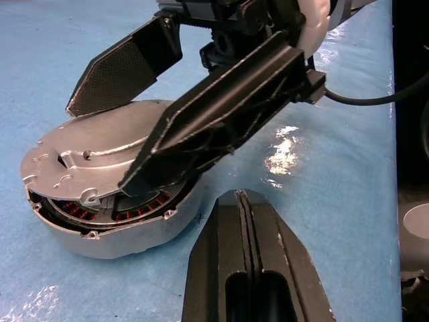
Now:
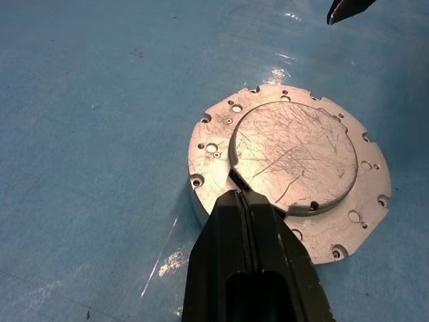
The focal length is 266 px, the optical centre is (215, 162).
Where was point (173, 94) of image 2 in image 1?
hidden
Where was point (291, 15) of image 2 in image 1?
hidden
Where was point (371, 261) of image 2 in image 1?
hidden
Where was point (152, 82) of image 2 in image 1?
hidden
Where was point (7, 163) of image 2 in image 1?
out of view
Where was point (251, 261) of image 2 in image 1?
on the gripper
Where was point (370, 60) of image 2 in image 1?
hidden
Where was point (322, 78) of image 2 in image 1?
hidden
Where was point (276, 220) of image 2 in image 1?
on the gripper
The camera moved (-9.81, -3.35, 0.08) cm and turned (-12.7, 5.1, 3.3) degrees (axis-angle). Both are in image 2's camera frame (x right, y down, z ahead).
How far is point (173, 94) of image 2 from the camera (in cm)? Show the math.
In image 1: hidden, so can't triangulate
Depth: about 20.0 cm
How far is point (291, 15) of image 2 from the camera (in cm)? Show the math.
In image 1: hidden, so can't triangulate
Depth: about 27.0 cm
